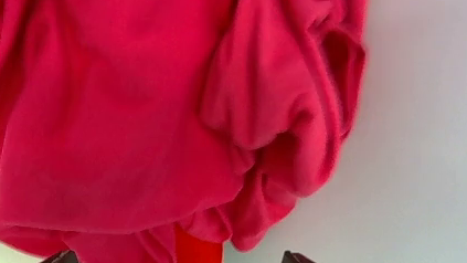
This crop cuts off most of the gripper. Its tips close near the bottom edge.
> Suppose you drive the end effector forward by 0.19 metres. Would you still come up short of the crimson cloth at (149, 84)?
no
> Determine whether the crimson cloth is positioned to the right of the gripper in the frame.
no
